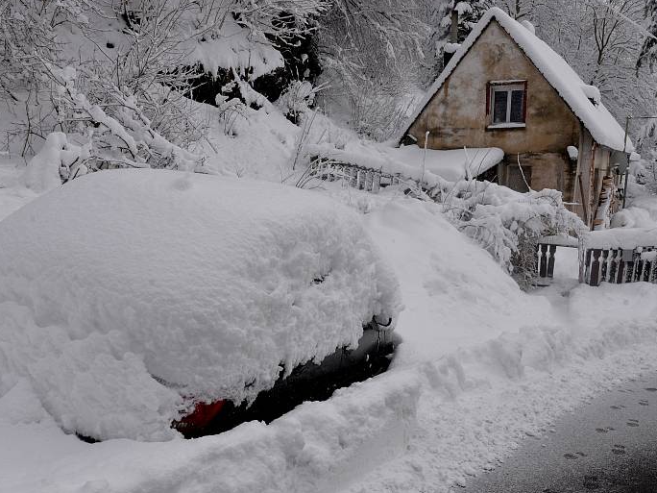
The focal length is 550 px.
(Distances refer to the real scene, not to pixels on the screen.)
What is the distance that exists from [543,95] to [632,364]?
12.4 m

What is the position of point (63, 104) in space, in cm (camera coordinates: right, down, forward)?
(-423, -227, 880)

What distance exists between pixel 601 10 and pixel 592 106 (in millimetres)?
14250

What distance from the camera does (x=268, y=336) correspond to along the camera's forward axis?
264cm

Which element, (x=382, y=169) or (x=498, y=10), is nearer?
(x=382, y=169)

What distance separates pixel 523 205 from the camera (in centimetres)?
877

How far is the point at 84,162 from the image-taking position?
7734 mm

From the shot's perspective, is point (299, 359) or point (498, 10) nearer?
point (299, 359)

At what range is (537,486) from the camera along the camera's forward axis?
3270 mm

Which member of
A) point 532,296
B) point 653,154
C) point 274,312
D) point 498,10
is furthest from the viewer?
point 653,154

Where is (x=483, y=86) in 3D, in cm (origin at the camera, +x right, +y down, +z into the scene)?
(490, -506, 1727)

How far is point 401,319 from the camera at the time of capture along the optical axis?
5840 millimetres

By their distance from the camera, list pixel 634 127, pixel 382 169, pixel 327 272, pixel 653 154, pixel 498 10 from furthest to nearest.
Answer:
1. pixel 634 127
2. pixel 653 154
3. pixel 498 10
4. pixel 382 169
5. pixel 327 272

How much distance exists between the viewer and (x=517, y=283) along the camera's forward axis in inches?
338

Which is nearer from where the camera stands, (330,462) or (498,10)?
(330,462)

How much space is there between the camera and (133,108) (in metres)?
8.21

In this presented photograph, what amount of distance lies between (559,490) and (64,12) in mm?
12159

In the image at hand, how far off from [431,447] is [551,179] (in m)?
14.6

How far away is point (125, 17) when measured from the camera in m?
13.7

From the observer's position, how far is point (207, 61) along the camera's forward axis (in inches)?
562

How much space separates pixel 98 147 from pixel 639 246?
9.05 m

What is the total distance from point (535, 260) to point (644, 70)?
82.9 feet

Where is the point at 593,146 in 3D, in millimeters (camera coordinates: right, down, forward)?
(7745, -2922, 15985)
